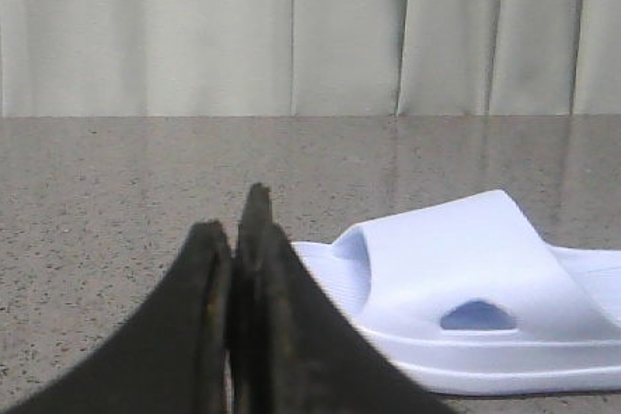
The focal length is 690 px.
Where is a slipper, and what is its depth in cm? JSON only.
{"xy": [481, 309], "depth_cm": 29.3}
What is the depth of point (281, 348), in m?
0.080
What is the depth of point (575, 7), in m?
0.767
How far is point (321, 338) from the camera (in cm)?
8.2
